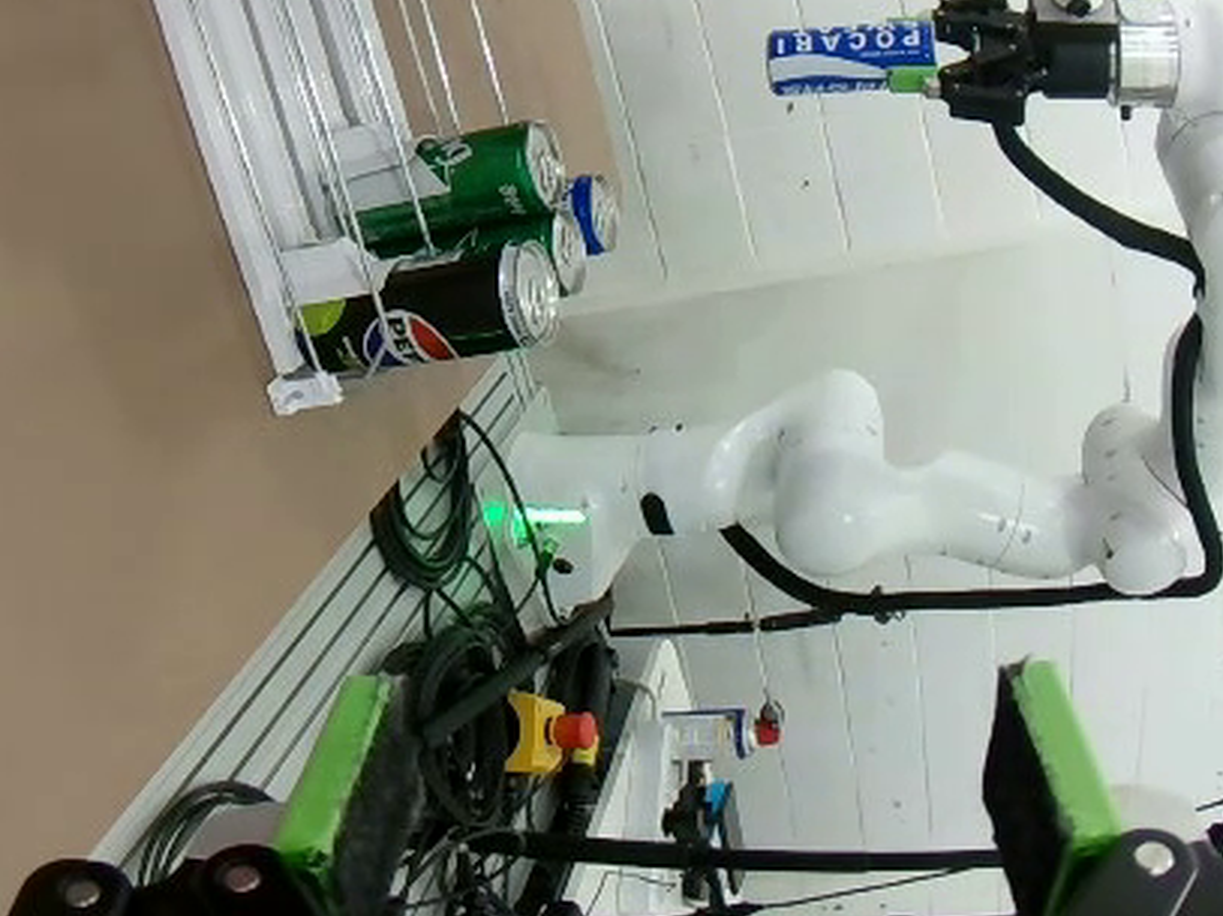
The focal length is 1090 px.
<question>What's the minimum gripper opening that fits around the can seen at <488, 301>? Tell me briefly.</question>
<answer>The can seen at <488, 301> measures 4.8 centimetres across.</answer>
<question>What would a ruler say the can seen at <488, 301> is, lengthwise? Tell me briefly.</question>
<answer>Measured along its longest side, the can seen at <488, 301> is about 13.4 centimetres.</answer>
